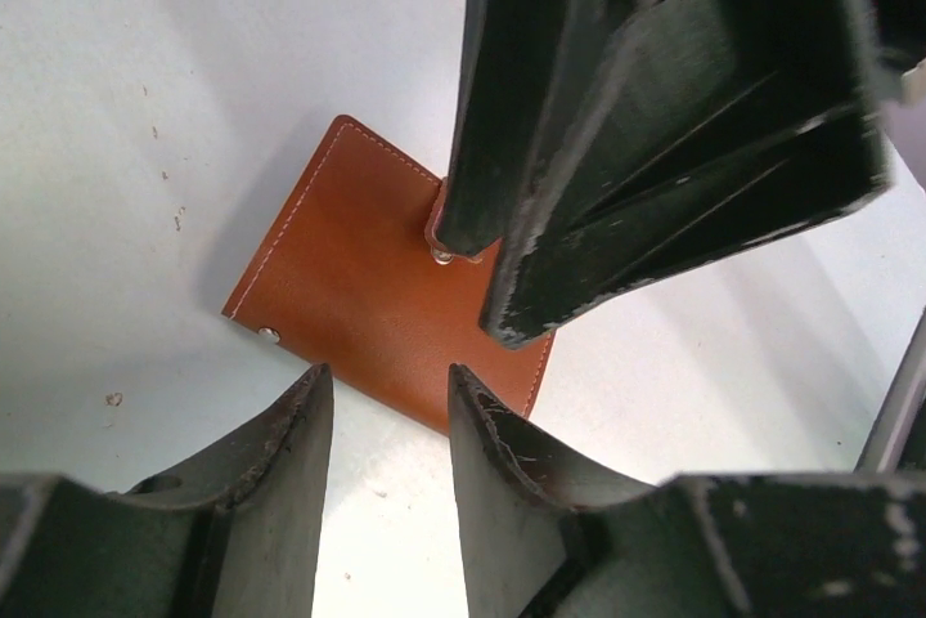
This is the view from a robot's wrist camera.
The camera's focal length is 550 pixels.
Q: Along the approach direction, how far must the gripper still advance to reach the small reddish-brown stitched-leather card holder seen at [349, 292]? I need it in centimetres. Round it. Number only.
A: 3
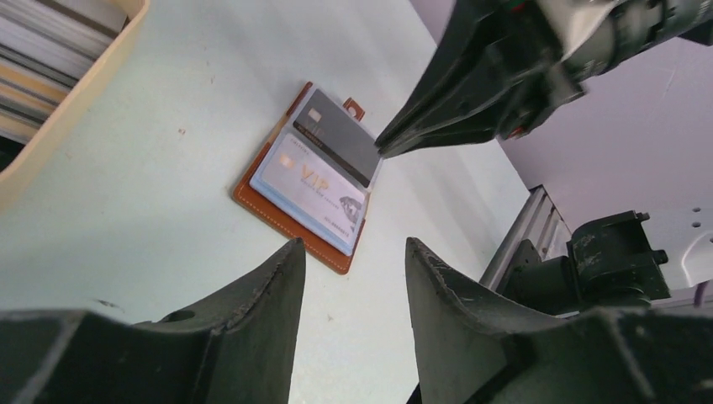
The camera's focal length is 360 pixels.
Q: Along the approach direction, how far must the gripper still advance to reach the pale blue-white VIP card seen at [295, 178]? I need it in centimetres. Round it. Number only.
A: 11
